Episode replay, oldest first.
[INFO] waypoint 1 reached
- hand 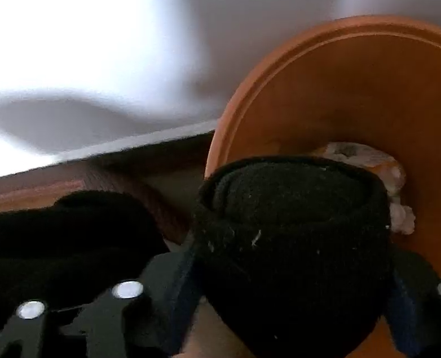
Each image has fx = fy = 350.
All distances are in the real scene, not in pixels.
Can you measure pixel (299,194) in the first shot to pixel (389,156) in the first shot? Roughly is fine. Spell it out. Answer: three hundred seven millimetres
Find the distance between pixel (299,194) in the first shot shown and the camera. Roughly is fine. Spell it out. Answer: eighty-nine millimetres
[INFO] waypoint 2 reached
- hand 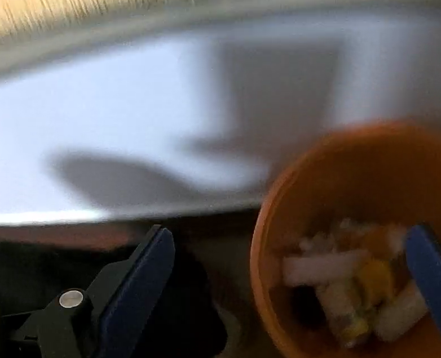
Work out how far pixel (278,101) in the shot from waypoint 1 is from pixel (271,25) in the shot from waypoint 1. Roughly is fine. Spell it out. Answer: fifty-two millimetres
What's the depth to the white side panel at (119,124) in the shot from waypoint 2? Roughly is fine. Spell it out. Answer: two hundred seventy-one millimetres
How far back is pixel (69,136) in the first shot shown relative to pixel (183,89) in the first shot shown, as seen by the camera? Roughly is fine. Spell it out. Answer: sixty-two millimetres
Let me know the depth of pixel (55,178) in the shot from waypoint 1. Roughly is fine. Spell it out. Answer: four hundred thirty-five millimetres
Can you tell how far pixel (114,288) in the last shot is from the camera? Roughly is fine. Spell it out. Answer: eighty-four millimetres
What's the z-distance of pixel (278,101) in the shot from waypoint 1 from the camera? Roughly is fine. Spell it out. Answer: two hundred twenty-seven millimetres
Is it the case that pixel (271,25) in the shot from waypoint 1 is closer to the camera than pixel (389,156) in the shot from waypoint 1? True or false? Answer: true
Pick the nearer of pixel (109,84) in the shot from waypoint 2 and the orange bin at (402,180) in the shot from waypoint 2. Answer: pixel (109,84) in the shot from waypoint 2
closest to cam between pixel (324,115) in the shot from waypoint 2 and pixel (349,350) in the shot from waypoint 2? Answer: pixel (324,115) in the shot from waypoint 2
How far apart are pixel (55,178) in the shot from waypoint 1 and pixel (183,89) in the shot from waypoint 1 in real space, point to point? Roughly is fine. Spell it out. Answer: two hundred sixty-two millimetres
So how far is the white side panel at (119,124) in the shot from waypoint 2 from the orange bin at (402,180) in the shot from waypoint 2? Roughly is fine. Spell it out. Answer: two hundred ninety-four millimetres
